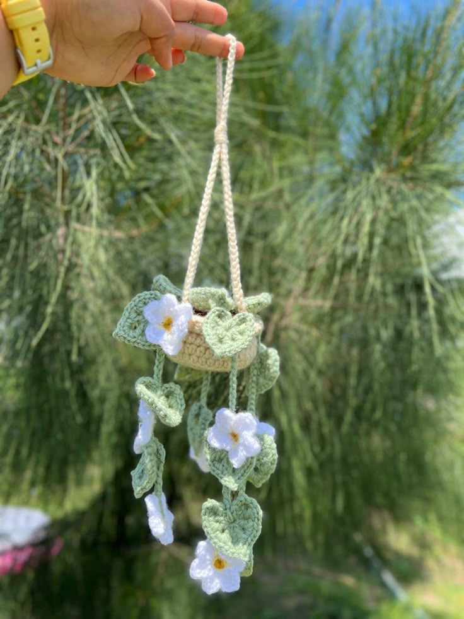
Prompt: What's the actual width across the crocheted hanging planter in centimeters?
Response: 10.4 cm

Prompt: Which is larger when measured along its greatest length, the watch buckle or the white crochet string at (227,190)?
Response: The white crochet string

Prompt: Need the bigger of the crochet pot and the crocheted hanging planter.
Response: The crocheted hanging planter

